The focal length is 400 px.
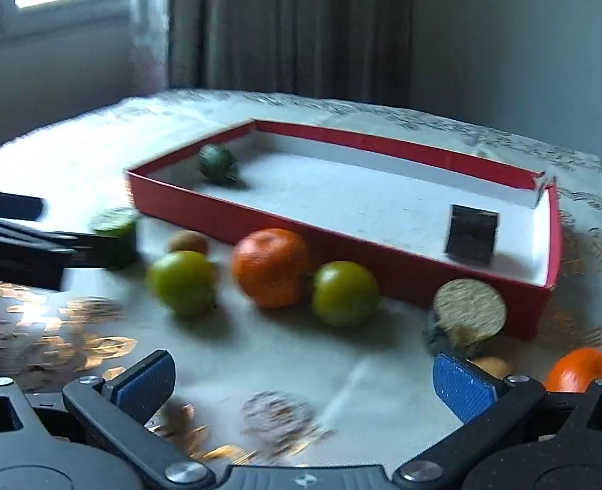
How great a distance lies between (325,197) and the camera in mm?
333

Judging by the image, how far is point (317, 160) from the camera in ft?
1.34

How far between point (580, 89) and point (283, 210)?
1.06 meters

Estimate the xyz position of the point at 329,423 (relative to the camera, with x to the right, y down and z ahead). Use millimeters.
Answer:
(11, 71, 149)

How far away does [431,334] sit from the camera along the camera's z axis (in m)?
0.18

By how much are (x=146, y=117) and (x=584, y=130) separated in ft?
3.65

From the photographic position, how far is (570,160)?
0.50m

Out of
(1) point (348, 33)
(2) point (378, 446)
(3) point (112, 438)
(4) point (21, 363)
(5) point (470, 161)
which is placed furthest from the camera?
(1) point (348, 33)

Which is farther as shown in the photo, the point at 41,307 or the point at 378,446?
the point at 41,307

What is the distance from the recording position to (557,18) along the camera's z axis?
0.84m

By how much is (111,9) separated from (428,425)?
115.5 cm

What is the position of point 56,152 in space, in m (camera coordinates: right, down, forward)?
(-0.351, -0.136, 0.488)

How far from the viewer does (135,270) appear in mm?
243

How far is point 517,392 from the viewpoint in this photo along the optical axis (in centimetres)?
7.9

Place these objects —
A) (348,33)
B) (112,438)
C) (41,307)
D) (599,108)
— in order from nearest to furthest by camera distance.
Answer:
1. (112,438)
2. (41,307)
3. (599,108)
4. (348,33)

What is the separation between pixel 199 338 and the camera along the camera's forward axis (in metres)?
0.19

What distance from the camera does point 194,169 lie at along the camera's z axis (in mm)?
374

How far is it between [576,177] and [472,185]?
0.22 meters

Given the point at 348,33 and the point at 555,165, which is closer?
the point at 555,165

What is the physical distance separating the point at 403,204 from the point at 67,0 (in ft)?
3.42

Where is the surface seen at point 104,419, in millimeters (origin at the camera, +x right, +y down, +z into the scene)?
(-40, 35, 69)

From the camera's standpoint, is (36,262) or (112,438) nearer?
(112,438)

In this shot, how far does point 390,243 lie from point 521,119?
1058 mm
